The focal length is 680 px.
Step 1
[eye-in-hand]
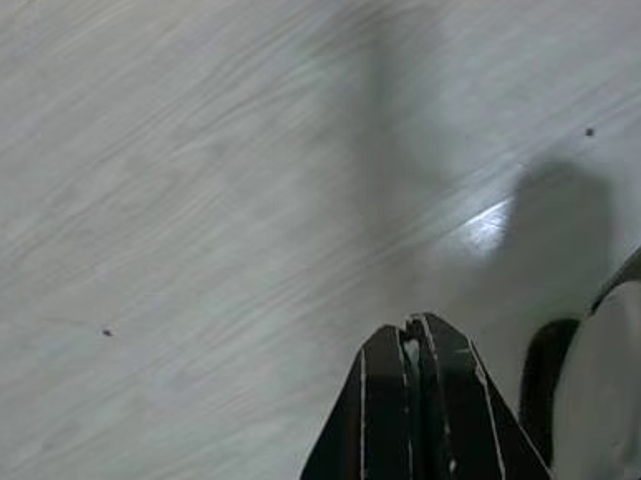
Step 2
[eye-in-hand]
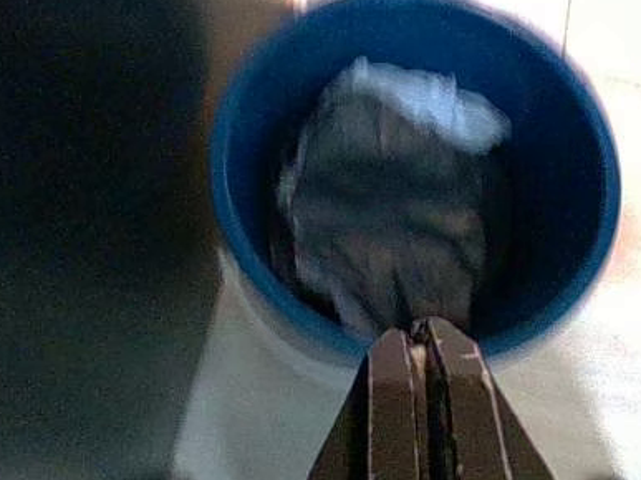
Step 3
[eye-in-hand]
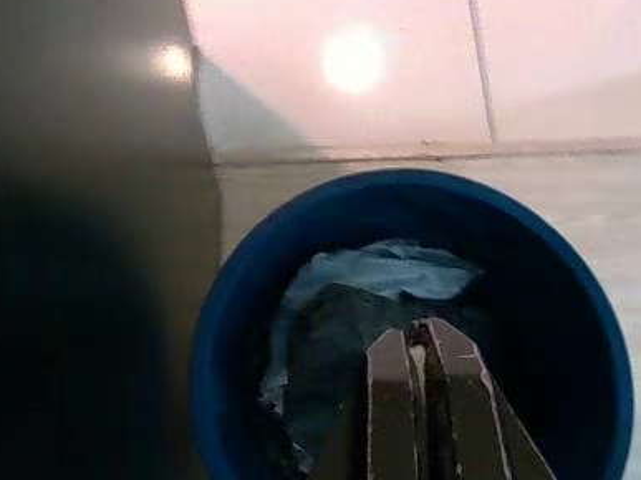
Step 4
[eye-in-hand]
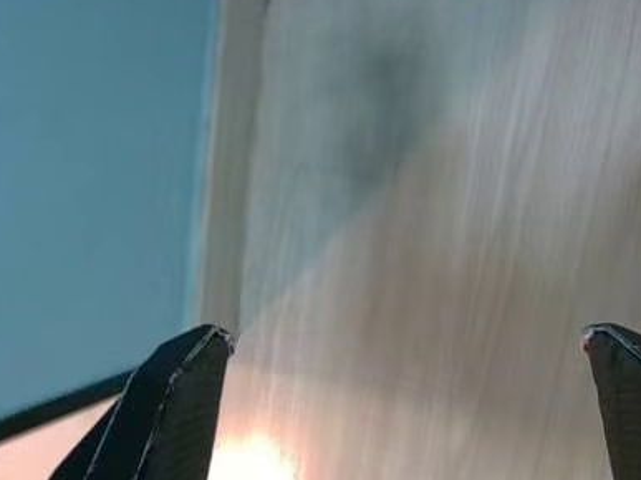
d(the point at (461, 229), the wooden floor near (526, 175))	0.07 m
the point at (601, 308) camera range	0.53 m
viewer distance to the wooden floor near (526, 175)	0.57 m
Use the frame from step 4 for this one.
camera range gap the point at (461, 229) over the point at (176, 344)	0.50 m
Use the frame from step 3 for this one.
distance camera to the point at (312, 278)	0.57 m
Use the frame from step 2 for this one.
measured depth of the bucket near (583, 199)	0.52 m
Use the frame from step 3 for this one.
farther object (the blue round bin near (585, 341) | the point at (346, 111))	the point at (346, 111)
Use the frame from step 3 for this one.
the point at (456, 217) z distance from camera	0.53 m
